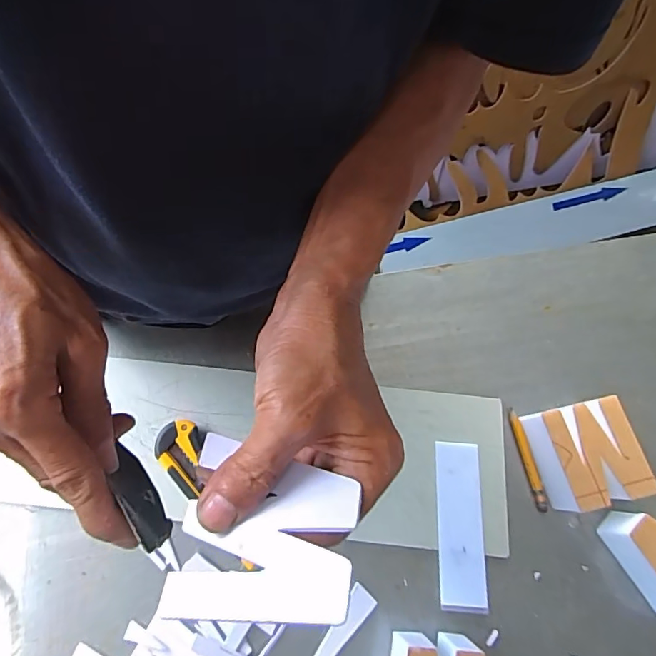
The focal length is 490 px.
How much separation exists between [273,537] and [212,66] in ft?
0.705

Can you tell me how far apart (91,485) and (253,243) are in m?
0.167

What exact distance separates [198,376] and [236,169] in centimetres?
24.5

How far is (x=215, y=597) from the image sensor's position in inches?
8.16

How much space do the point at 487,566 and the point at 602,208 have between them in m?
1.440

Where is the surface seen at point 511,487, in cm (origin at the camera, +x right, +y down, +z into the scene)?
(16.0, 14.4, 47.2)

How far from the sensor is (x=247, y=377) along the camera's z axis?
463 millimetres

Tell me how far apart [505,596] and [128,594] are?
322 mm

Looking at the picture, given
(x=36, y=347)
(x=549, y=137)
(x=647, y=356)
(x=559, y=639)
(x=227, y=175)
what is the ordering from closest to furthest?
(x=36, y=347) < (x=227, y=175) < (x=559, y=639) < (x=647, y=356) < (x=549, y=137)

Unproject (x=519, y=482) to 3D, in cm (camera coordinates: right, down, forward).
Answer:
(16.9, 14.0, 47.6)

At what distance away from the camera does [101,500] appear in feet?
0.689

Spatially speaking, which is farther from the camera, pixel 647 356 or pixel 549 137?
pixel 549 137

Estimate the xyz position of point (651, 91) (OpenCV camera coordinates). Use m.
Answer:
(0.781, -0.588, 1.312)

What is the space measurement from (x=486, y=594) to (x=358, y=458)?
0.289 meters

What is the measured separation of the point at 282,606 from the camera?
0.204 metres

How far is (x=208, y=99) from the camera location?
0.229 meters

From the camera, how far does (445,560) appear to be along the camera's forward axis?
0.443m

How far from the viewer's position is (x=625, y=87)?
129.1 cm

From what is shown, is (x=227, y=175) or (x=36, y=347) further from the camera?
(x=227, y=175)

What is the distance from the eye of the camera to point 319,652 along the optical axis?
40.7 centimetres

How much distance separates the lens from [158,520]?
25.7 centimetres

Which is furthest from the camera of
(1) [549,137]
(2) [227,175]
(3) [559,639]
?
(1) [549,137]
